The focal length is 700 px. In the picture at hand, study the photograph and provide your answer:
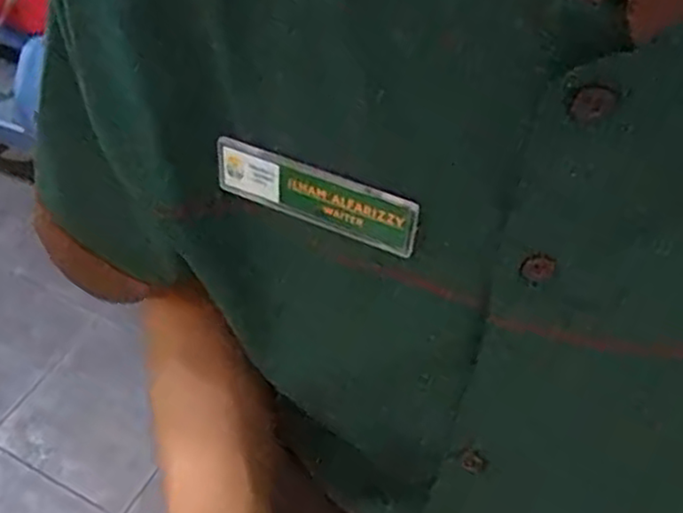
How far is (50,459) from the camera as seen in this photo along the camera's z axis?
1.509m

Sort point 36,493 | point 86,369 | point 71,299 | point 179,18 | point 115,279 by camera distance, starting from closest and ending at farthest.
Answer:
1. point 179,18
2. point 115,279
3. point 36,493
4. point 86,369
5. point 71,299

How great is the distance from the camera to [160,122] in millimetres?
278

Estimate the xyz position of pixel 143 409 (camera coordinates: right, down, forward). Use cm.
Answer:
(-44.8, 34.6, 157.6)

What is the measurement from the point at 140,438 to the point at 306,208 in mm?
1393

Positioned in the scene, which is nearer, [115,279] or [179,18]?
[179,18]

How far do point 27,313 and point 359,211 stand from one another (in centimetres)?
177.9

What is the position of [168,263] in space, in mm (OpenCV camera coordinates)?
(-90, 3, 364)

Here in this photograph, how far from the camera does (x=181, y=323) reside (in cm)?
38.3

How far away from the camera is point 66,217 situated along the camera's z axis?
1.215 ft

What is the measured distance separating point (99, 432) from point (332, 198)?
4.762 feet

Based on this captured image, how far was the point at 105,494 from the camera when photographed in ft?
4.776

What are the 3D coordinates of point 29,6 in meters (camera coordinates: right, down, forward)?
(-0.820, -0.657, 1.830)

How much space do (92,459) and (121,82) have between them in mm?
1413

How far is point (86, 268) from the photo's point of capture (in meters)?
0.385

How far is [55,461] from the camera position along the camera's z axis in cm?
150.7

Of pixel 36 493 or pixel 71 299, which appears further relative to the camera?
pixel 71 299

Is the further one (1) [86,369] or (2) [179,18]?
(1) [86,369]

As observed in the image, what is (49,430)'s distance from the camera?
1.545m

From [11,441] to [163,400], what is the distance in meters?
1.359

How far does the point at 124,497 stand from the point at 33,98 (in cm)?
109.1

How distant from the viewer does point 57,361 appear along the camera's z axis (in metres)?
1.658

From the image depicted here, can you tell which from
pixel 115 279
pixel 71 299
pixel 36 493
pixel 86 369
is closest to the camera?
pixel 115 279
